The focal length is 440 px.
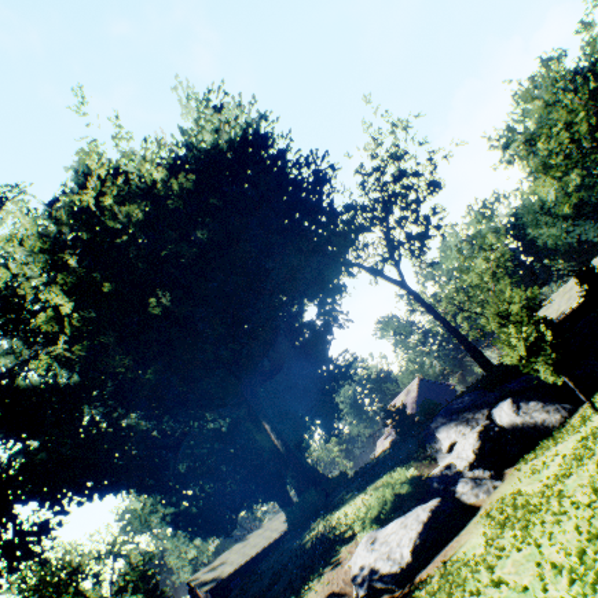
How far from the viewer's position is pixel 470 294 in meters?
63.0

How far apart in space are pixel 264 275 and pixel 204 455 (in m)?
20.9

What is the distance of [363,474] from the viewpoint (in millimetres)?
21429

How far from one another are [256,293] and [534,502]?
2652cm

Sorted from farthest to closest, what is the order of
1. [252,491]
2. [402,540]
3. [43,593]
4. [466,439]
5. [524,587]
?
[43,593] → [252,491] → [466,439] → [402,540] → [524,587]

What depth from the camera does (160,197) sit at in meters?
28.7

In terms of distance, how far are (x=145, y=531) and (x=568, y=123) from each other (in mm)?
60841

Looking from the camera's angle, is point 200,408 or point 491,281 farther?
point 491,281

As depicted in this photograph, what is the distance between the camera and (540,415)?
15958mm

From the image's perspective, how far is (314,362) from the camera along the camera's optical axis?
147 feet

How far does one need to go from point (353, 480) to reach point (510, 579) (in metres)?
15.7

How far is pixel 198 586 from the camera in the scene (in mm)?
44237

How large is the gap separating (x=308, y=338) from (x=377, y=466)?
23.7 meters

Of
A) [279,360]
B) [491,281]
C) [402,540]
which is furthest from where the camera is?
[491,281]

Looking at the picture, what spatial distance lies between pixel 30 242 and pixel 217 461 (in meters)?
28.0

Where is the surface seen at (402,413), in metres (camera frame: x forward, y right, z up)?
(48.60, 11.79, -13.04)

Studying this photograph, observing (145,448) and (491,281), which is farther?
(491,281)

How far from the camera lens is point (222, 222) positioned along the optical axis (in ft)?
94.0

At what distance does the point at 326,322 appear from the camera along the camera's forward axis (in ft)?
128

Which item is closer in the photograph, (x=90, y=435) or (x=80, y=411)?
(x=90, y=435)

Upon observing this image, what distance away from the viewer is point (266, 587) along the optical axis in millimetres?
17939

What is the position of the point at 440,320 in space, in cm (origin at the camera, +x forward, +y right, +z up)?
(2820, 929, -148)

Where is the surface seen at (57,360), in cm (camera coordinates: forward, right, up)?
(3076, -1640, -431)
